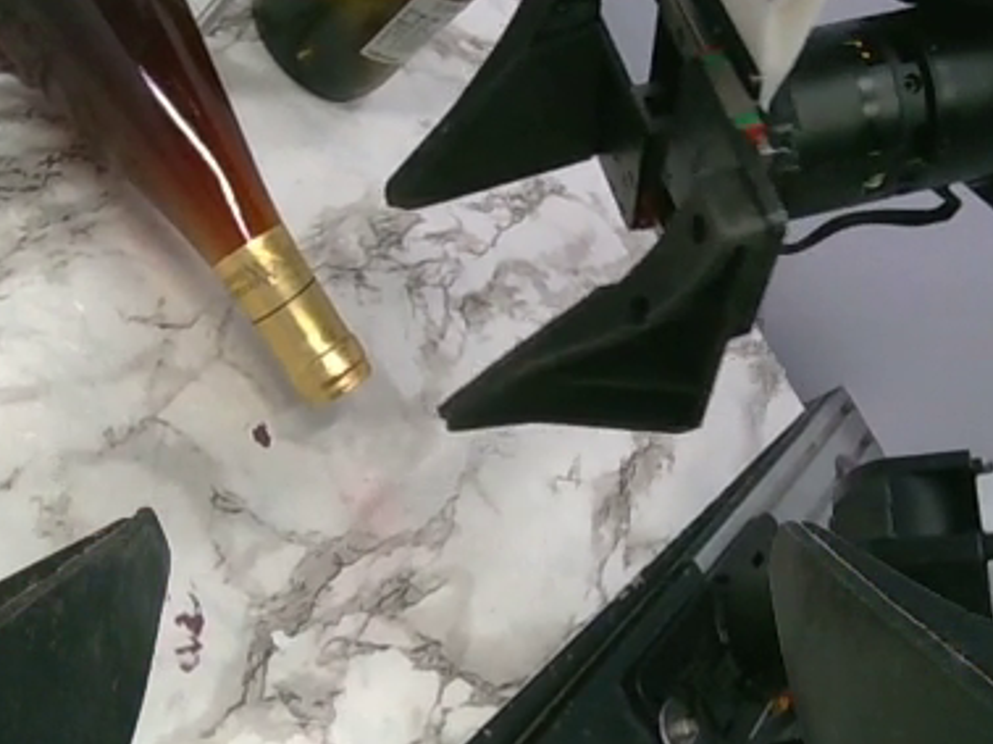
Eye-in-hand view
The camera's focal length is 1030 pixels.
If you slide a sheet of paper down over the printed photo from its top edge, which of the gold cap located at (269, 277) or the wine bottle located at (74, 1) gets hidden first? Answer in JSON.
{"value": "the wine bottle"}
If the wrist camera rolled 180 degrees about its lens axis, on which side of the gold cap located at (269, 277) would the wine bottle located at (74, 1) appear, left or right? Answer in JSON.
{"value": "right"}
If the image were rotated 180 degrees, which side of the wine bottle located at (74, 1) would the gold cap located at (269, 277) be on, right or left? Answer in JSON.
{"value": "left"}
